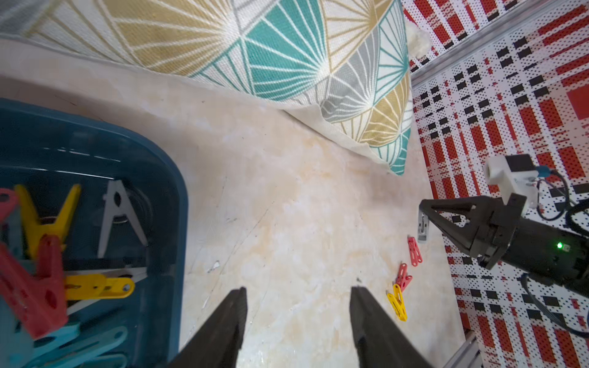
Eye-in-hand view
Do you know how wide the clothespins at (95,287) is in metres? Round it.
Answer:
0.02 metres
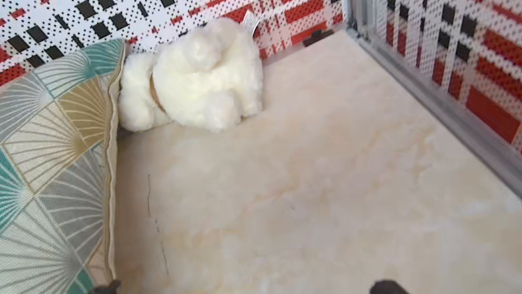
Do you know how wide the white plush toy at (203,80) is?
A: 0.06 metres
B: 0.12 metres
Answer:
B: 0.12 metres
